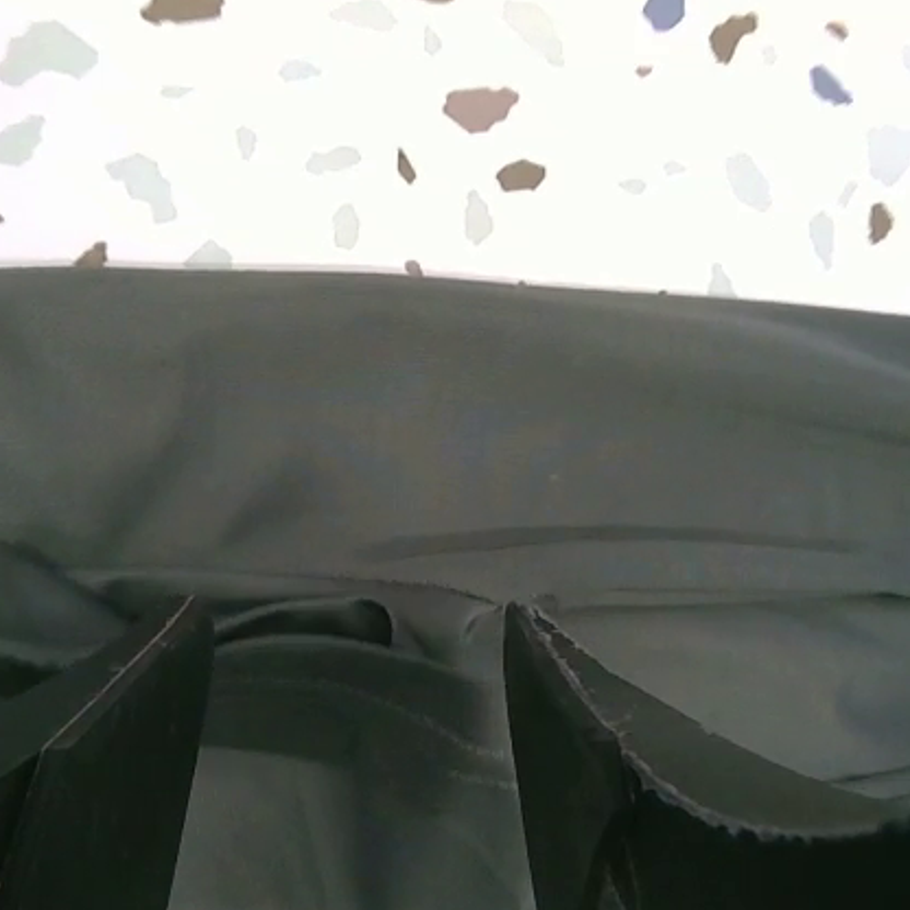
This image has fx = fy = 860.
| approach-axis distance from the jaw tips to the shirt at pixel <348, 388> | 75 millimeters. |
